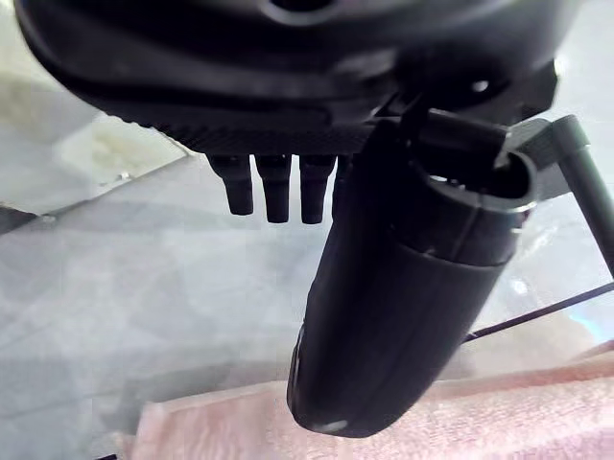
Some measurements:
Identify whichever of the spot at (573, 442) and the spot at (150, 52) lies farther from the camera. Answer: spot at (573, 442)
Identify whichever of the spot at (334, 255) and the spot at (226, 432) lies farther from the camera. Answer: spot at (226, 432)
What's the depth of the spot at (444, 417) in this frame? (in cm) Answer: 16.2
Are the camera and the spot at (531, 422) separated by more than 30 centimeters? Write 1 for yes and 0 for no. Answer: 0
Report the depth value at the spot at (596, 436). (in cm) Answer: 14.3
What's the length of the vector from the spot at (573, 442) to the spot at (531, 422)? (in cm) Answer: 2.0
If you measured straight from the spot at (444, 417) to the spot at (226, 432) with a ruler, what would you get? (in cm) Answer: 13.9
